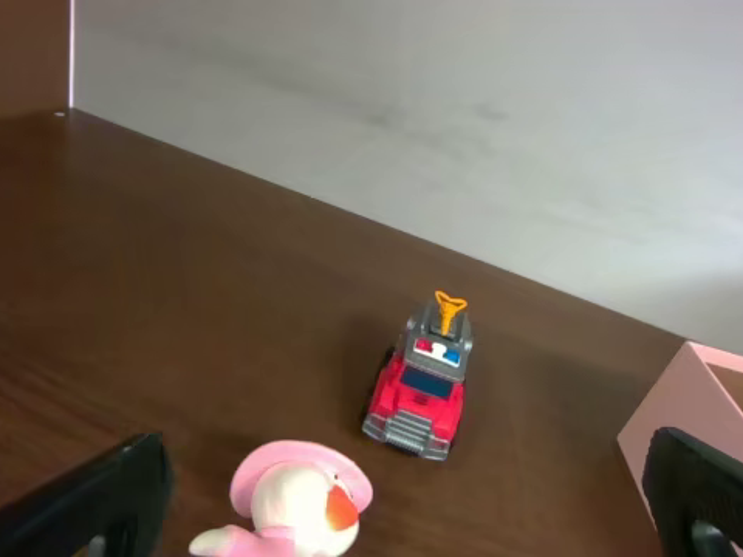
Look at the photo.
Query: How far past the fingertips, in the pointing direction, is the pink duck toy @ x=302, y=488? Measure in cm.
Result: 8.8 cm
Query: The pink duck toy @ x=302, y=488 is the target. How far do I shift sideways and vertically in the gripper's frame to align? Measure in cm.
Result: 4.8 cm left, then 10.9 cm down
